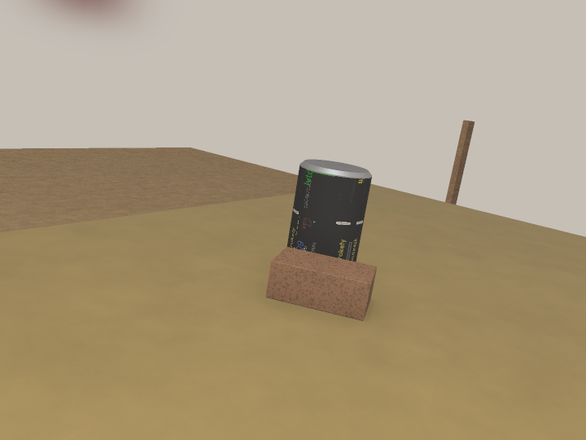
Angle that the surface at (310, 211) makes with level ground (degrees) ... 90
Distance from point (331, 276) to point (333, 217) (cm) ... 9
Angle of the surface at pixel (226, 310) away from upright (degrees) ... 90
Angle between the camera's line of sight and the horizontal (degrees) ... 14
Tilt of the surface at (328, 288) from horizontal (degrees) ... 90
